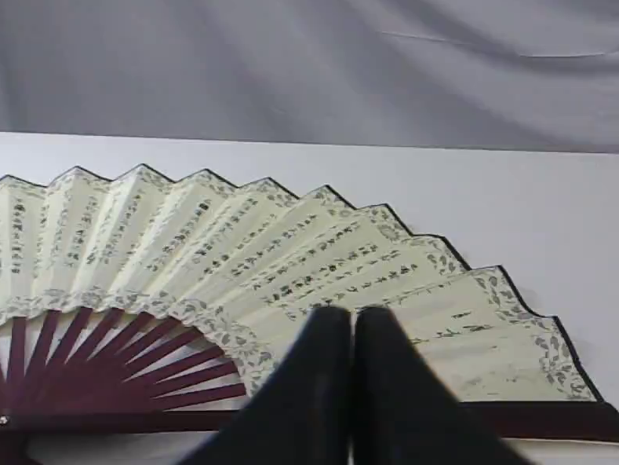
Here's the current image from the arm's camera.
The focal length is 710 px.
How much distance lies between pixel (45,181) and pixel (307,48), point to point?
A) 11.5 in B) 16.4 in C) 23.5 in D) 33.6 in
B) 16.4 in
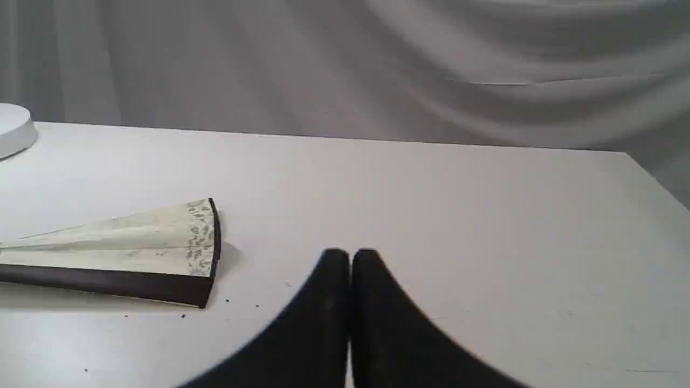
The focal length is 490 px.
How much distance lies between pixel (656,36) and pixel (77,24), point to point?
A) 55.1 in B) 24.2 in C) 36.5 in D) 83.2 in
C) 36.5 in
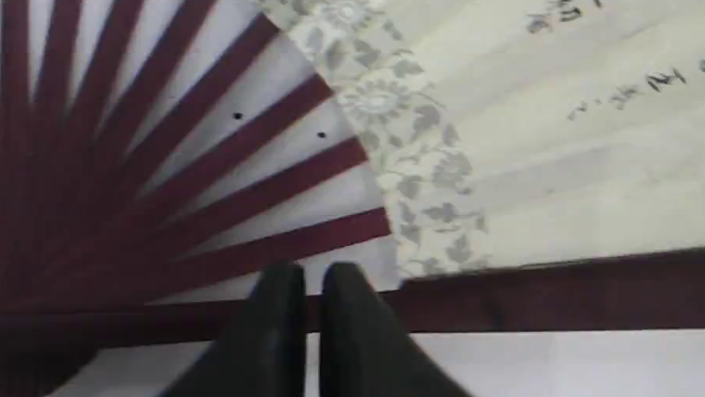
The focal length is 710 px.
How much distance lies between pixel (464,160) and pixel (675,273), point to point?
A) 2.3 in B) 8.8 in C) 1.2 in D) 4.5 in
A) 2.3 in
